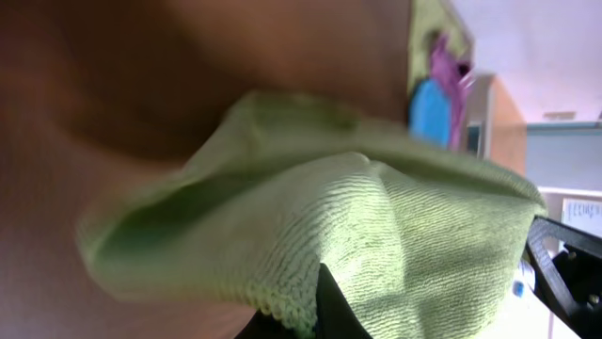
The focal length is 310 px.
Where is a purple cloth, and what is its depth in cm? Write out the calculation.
Location: (454, 81)
Edges: (440, 36), (462, 124)
Size in the image = √((462 − 440)² + (124 − 36)²) = 91 px
Physical size ≈ 19.5 cm
Depth = focal length × physical size ÷ size in the image = 310 × 19.5 ÷ 91 = 66.4 cm
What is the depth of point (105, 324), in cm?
20.3
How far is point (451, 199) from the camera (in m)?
0.197
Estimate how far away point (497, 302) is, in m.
0.183
